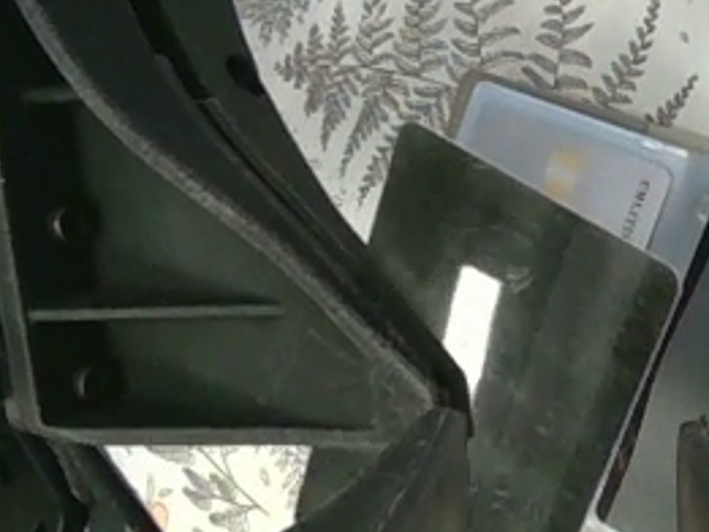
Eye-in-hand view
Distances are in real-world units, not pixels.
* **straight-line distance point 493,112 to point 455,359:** 12 cm
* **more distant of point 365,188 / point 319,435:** Point 365,188
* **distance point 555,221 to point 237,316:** 6 cm
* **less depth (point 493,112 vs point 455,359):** Point 455,359
